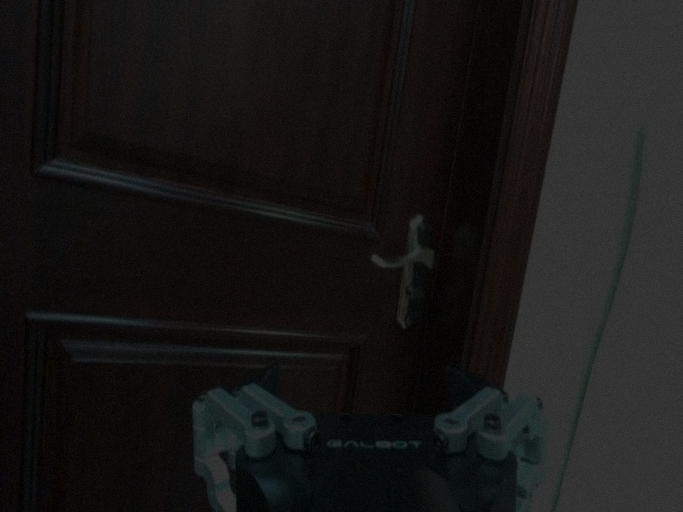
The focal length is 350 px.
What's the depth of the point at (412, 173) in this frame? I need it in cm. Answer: 54.8
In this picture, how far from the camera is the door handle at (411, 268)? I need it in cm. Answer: 55.4
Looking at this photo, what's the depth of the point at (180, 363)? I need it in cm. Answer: 46.4
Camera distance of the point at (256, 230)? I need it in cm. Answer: 47.5
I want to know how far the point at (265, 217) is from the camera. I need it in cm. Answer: 47.6
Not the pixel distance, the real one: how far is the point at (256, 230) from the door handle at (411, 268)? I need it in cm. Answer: 24.3
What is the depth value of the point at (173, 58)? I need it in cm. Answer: 41.2
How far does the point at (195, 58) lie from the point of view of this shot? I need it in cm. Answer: 42.1
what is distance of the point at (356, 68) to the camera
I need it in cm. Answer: 49.4
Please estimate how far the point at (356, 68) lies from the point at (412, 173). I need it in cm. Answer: 14.6
